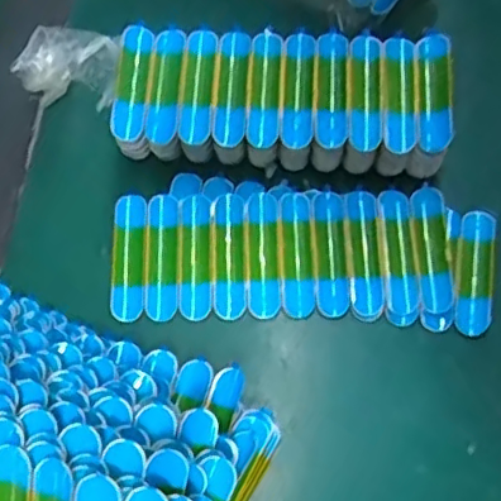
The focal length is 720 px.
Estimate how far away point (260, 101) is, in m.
0.33
